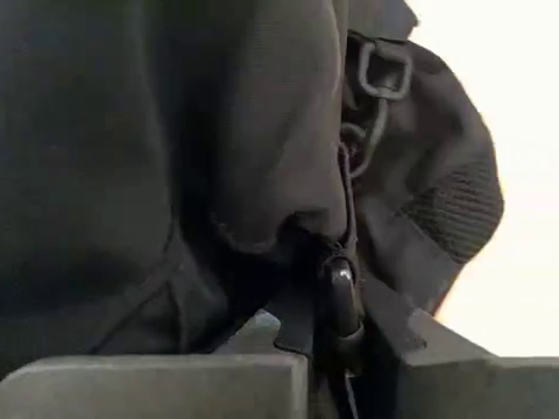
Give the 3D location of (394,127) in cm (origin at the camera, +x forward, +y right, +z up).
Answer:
(13.9, 4.3, 3.0)

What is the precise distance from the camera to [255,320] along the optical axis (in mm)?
68

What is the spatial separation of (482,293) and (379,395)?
0.406 ft

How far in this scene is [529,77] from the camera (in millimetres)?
184

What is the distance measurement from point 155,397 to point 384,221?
0.113 metres

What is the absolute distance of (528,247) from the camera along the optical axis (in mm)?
168

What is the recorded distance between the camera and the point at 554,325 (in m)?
0.161

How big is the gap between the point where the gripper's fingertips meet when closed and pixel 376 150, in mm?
55

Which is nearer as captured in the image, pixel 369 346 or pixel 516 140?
pixel 369 346

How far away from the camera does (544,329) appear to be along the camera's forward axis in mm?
161

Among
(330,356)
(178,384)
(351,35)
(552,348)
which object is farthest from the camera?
(552,348)

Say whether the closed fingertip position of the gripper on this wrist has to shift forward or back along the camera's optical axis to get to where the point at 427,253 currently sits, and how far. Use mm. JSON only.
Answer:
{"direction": "forward", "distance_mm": 26}

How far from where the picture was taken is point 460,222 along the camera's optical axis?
0.441ft

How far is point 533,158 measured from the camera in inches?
6.92

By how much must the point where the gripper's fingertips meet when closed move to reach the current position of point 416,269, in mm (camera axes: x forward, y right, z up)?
(25, 35, -2)

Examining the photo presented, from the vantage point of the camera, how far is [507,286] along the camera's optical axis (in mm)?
166

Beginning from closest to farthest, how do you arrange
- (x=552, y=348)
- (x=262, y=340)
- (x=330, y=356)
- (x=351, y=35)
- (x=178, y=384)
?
(x=178, y=384)
(x=262, y=340)
(x=330, y=356)
(x=351, y=35)
(x=552, y=348)

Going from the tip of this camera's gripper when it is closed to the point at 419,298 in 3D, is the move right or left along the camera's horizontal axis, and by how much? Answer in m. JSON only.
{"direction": "right", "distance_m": 0.036}

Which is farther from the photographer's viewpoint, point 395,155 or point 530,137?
point 530,137

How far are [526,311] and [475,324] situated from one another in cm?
2.4

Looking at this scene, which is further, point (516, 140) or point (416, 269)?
point (516, 140)

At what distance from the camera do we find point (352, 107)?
5.32 inches

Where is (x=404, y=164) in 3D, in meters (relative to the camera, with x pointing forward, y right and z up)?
(0.139, 0.047, 0.017)

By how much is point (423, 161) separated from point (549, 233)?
0.084 m

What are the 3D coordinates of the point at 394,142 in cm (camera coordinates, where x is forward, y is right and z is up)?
(13.9, 4.3, 2.5)
